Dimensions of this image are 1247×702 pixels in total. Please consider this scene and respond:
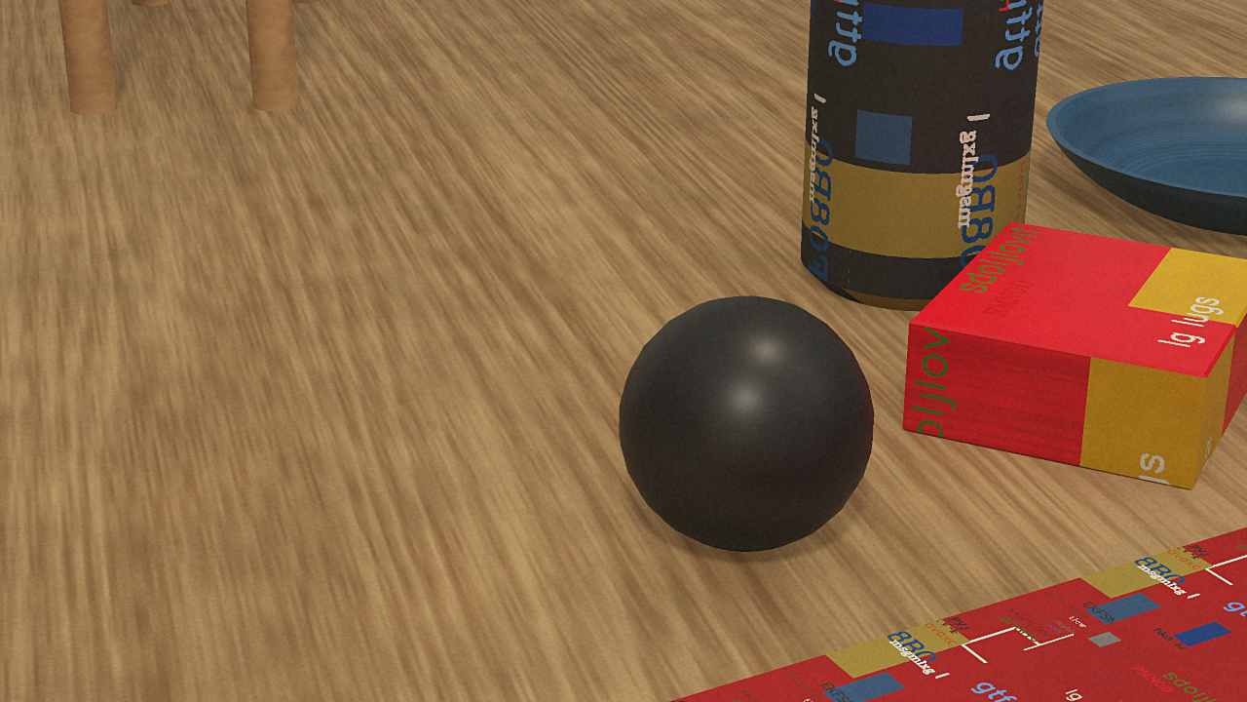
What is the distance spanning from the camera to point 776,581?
1.464 ft

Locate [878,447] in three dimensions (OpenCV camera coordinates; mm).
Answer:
(64, 24, 508)

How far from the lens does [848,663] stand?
1.307 ft

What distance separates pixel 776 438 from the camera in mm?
426

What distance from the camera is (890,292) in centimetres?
58.3

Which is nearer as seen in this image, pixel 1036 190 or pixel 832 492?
pixel 832 492

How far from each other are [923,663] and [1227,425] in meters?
0.16

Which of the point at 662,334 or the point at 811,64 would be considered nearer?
the point at 662,334

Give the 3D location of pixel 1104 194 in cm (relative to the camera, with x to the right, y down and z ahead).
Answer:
(16.2, -5.3, 68.6)

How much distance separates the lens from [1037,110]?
77.6cm

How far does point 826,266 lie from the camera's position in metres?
0.59

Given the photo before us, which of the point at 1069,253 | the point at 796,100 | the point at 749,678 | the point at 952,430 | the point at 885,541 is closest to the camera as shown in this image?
the point at 749,678

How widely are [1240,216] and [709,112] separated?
224 millimetres

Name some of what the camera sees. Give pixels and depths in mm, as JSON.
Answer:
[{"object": "box", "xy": [1083, 354], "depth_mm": 486}]

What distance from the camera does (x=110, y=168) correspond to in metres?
0.71

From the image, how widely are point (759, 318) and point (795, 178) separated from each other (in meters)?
0.27

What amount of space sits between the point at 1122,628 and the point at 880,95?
7.85 inches

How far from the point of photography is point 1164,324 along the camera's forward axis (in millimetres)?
502
